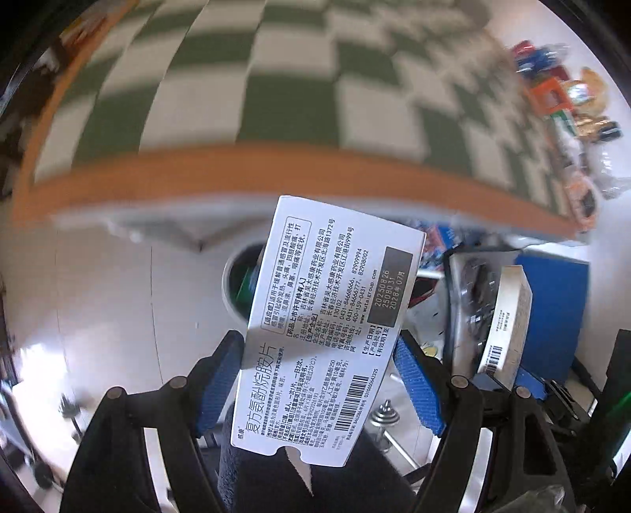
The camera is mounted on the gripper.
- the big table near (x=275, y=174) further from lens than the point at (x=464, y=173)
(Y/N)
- N
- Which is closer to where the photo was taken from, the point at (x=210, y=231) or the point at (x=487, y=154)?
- the point at (x=487, y=154)
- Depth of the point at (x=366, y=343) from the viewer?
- 11.9 cm
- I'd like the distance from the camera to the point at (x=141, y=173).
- 11.8 cm
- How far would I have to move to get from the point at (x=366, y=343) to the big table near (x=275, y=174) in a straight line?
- 11.3 cm
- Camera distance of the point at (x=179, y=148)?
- 12.4 cm
